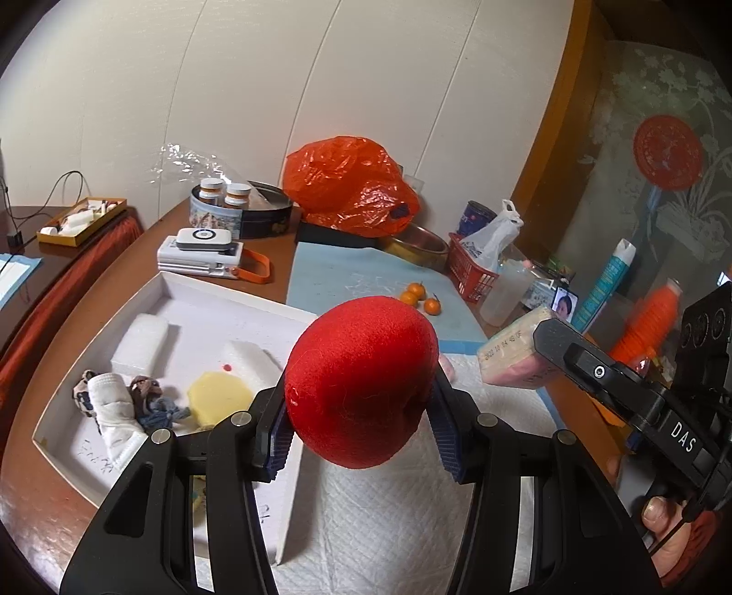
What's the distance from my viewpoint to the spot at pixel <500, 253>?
around 63.4 centimeters
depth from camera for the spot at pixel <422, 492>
around 24.1 centimeters
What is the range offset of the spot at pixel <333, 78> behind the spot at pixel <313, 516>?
around 39.7 centimeters
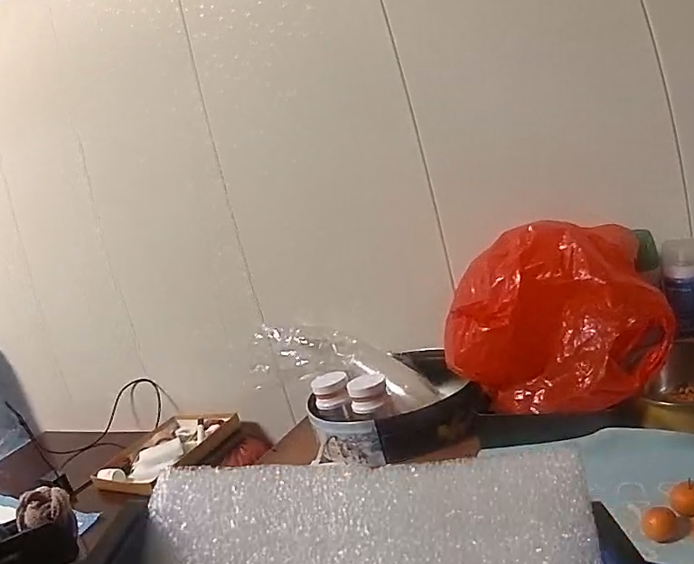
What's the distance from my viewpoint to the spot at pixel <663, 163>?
around 70.0 centimeters
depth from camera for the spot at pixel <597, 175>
around 75.0 centimeters
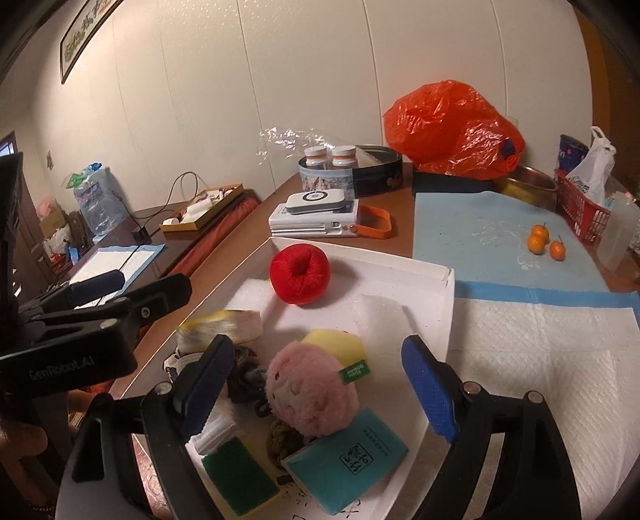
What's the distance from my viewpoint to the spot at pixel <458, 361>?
around 20.0 centimeters
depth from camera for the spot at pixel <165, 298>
around 10.5 centimeters
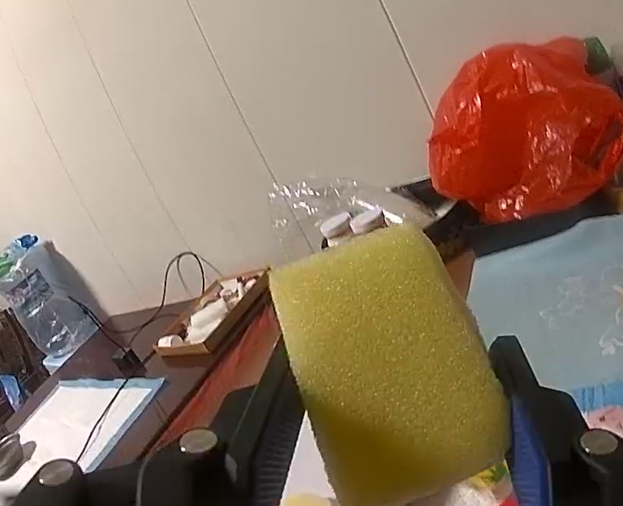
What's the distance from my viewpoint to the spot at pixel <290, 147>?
around 102.4 centimeters
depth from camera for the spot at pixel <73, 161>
around 142.6 centimeters
